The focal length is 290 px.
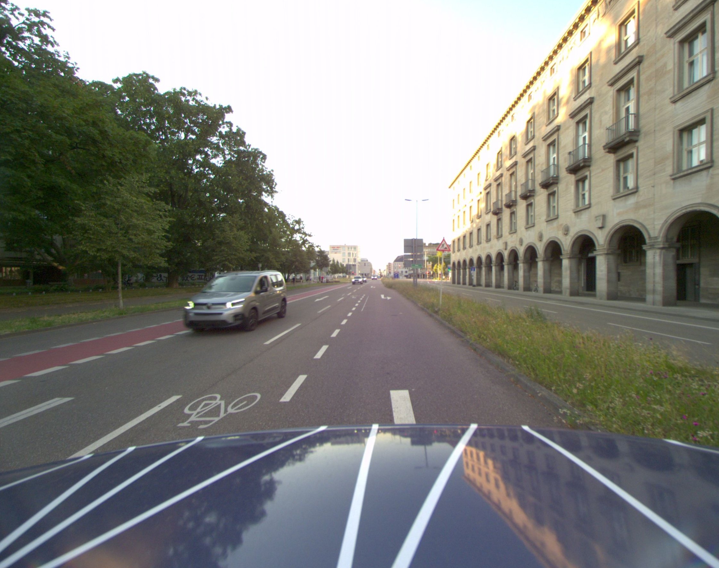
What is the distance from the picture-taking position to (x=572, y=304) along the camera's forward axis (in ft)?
58.3

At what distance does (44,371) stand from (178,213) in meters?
19.8

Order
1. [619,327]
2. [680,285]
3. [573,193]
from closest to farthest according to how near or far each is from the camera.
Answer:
[619,327], [680,285], [573,193]

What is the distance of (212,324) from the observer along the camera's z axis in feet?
26.6

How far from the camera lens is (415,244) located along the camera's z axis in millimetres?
28685

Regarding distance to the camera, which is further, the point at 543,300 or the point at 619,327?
the point at 543,300

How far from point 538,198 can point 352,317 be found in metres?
23.6

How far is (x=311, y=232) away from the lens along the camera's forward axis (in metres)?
63.6

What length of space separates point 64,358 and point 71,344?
2249mm

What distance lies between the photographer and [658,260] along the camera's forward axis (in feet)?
47.1

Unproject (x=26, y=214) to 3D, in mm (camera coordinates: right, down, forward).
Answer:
(-12751, -2690, 11922)

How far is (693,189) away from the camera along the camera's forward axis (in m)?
12.6

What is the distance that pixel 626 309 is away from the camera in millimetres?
14466

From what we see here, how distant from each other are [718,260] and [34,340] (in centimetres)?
2948

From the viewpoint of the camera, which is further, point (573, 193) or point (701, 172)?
point (573, 193)

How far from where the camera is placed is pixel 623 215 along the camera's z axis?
1655 cm

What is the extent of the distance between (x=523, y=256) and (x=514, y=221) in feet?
16.0

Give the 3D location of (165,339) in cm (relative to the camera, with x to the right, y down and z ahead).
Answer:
(-548, 157, 865)

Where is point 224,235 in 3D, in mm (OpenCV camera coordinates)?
(-12278, -4443, 27465)

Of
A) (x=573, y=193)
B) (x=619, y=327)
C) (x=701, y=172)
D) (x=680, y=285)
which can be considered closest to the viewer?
(x=619, y=327)

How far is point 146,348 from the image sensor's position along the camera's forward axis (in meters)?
7.55

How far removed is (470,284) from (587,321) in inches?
1469
